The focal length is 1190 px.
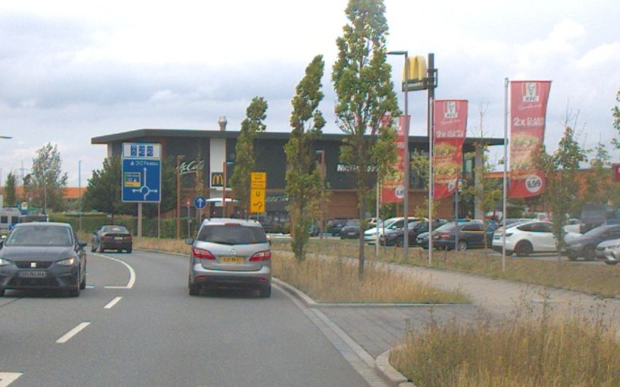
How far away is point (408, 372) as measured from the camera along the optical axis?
11854 millimetres

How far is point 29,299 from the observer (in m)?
22.4

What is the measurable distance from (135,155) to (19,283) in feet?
170

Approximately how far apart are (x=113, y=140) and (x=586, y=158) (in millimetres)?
40060

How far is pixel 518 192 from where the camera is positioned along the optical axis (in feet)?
141

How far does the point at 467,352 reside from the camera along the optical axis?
454 inches

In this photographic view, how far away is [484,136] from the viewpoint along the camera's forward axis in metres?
47.1

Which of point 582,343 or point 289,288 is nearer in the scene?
point 582,343

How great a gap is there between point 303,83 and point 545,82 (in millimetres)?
9874

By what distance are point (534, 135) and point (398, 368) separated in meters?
31.6

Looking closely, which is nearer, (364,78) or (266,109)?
(364,78)

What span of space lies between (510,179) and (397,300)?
69.0 ft

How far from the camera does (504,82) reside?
140 feet

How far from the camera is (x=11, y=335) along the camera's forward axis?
15650mm

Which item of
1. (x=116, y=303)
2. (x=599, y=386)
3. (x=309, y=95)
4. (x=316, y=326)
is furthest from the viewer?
(x=309, y=95)

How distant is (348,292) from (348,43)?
19.1 feet

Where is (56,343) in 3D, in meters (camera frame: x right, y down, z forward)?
(-3.20, 1.80, 14.75)

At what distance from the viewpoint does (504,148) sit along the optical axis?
141 feet

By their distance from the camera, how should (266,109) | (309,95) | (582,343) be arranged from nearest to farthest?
(582,343)
(309,95)
(266,109)

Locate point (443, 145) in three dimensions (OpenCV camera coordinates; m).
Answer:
(5.52, -1.91, 50.34)

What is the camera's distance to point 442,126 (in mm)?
50116

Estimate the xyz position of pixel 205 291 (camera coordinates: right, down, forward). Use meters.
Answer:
(-2.33, 2.09, 26.26)
